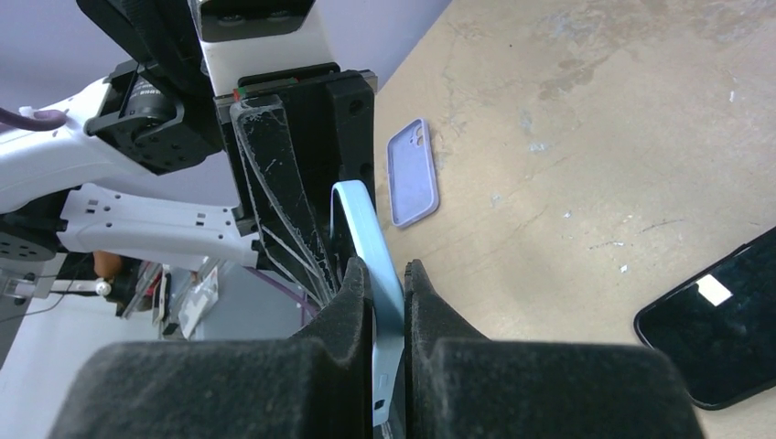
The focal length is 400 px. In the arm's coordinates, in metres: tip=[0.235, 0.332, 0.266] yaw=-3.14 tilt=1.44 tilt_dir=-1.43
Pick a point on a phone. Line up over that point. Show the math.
Phone: pixel (706, 324)
Spot straight below the gripper: (624, 351)
Offset right in the image ≈ 0.058 m
Offset up in the image ≈ 0.009 m
Image right, in the arm's axes = (cos(yaw), sin(yaw)) = (cos(-3.14), sin(-3.14)) = (-1.000, -0.002)
Image up, in the arm's axes = (-sin(yaw), cos(yaw)) = (0.002, -1.000)
Move = offset right * image right + offset up * image up = 0.058 * (-1.000, -0.002) + 0.009 * (0.002, -1.000) = (-0.058, -0.009) m
Goal = tip + move = (0.235, 0.332) + (-0.058, -0.009) = (0.177, 0.323) m
Length of the move = sqrt((-0.058)^2 + (-0.009)^2) = 0.059 m
Lined up already (within 0.02 m)? 0.059 >= 0.02, so no
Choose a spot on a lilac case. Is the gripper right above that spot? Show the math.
Lilac case: pixel (413, 192)
Spot straight below the gripper: (624, 351)
Offset right in the image ≈ -0.204 m
Offset up in the image ≈ 0.230 m
Image right, in the arm's axes = (cos(yaw), sin(yaw)) = (cos(-3.14), sin(-3.14)) = (-1.000, -0.002)
Image up, in the arm's axes = (-sin(yaw), cos(yaw)) = (0.002, -1.000)
Move = offset right * image right + offset up * image up = -0.204 * (-1.000, -0.002) + 0.230 * (0.002, -1.000) = (0.204, -0.230) m
Goal = tip + move = (0.235, 0.332) + (0.204, -0.230) = (0.439, 0.102) m
Length of the move = sqrt(0.204^2 + (-0.230)^2) = 0.307 m
Lined up (within 0.02 m)? 0.307 >= 0.02, so no
